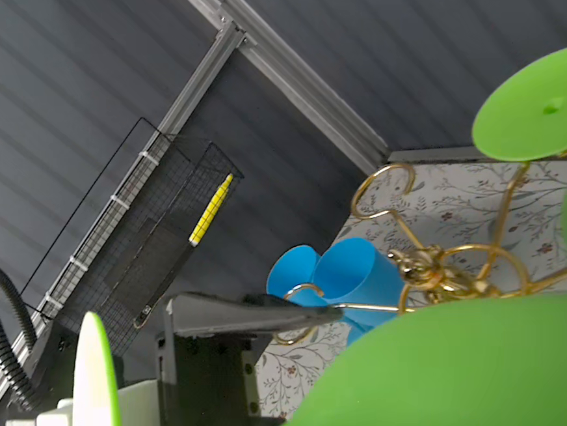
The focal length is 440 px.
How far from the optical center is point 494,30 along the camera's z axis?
0.646m

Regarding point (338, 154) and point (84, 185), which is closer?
point (84, 185)

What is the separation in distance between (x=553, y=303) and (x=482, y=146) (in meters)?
0.210

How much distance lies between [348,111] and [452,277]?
68.8cm

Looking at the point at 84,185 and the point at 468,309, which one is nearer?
the point at 468,309

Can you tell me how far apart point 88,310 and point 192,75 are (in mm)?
438

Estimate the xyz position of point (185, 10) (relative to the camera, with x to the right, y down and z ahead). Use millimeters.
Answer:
(-173, -339, 778)

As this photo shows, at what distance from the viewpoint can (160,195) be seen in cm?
76.5

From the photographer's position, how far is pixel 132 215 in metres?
0.738

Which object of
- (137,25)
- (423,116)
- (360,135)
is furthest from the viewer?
(360,135)

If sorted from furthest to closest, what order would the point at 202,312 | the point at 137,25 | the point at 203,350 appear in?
the point at 137,25
the point at 203,350
the point at 202,312

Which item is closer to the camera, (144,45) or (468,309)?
(468,309)

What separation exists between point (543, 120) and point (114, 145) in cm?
59.1

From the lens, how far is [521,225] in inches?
27.10

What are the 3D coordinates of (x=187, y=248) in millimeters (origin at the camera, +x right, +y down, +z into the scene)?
(-144, 50, 656)

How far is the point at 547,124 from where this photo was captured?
316 mm

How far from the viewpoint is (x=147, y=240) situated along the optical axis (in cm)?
68.7

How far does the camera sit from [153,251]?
2.178 ft

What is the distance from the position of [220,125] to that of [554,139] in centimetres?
59.5

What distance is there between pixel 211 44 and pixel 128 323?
1.607ft

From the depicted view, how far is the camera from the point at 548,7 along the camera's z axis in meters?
0.592

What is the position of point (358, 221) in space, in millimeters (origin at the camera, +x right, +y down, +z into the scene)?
(121, 16, 898)

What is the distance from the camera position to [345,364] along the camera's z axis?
5.19 inches
